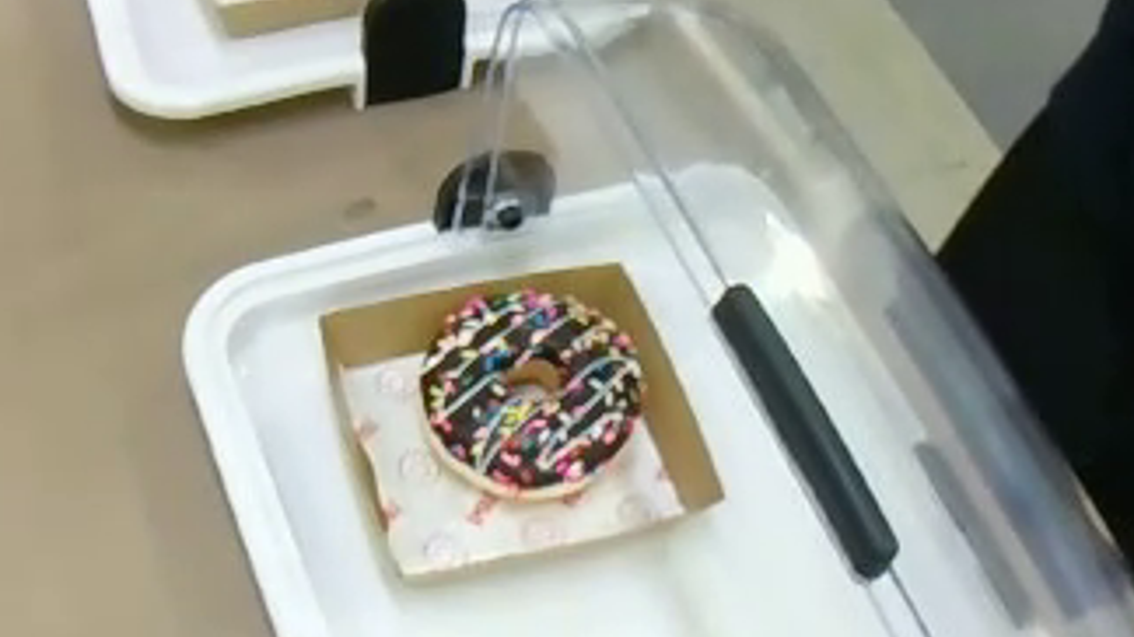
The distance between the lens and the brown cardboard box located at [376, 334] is 54 cm.
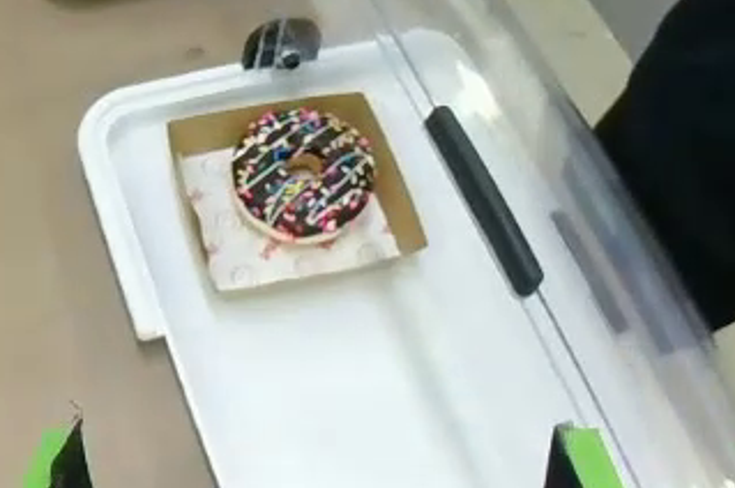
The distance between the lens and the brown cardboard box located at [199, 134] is 55 cm.
